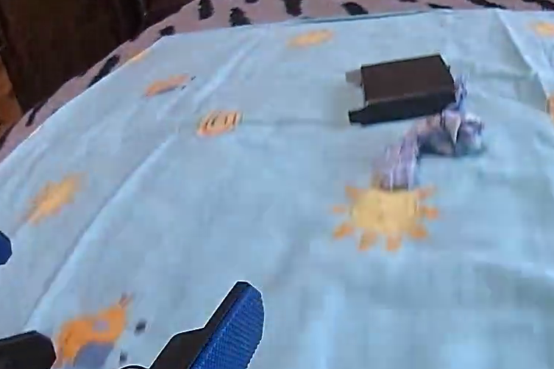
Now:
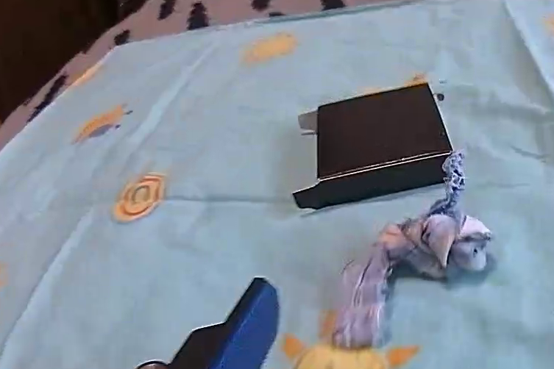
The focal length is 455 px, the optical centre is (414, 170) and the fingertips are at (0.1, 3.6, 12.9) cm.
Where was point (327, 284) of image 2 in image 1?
[374, 160]
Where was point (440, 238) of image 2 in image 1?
[452, 122]
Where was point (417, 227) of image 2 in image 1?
[437, 118]
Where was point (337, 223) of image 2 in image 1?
[377, 131]
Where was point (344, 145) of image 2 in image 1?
[383, 86]
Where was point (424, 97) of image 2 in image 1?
[437, 62]
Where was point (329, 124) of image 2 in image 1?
[371, 75]
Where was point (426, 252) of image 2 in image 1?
[442, 133]
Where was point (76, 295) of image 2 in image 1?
[166, 181]
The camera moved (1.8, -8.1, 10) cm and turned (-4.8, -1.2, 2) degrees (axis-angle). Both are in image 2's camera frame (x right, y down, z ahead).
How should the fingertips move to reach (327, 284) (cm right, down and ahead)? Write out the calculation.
Same point in image 1: (374, 160)
Lens distortion: small
Without the rotation = (374, 160) rotated by (4.8, 1.2, -2) degrees = (382, 123)
Disparity in y = 123 - 284 = -161 px
Pixels from centre = 123 - 170 = -47 px
Depth = (focal length × move down - pixels from centre × move ahead) / disparity = (455 × (-8.1) - (-47) × 10) / (-161) = (-3685.5 - (-470)) / (-161) = -3215.5 / (-161) = 20.0 cm
Right of the camera ≈ -3.9 cm
Down from the camera ≈ 5.2 cm
Offset = (right, down, depth) - fingertips = (-3.9, 5.2, 20.0) - (0.1, 3.6, 12.9) = (-4.0, 1.6, 7.1) cm
Would closing now pinch that exact spot? no
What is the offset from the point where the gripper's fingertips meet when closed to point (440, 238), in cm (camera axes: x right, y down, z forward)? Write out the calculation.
Same point in image 1: (452, 122)
Lens distortion: small
Without the rotation = (452, 122) rotated by (4.8, 1.2, -2) degrees = (460, 81)
Disparity in y = 81 - 238 = -157 px
Pixels from centre = 81 - 170 = -89 px
Depth = (focal length × move down - pixels from centre × move ahead) / disparity = (455 × (-8.1) - (-89) × 10) / (-157) = (-3685.5 - (-890)) / (-157) = -2795.5 / (-157) = 17.8 cm
Right of the camera = (x - centre x) × depth / focal length = (440 - 414) × 17.8 / 455 = 1.0 cm
Down from the camera = (y - centre y) × depth / focal length = (238 - 170) × 17.8 / 455 = 2.7 cm
Offset = (right, down, depth) - fingertips = (1.0, 2.7, 17.8) - (0.1, 3.6, 12.9) = (0.9, -0.9, 4.9) cm
Would closing now pinch that exact spot? no
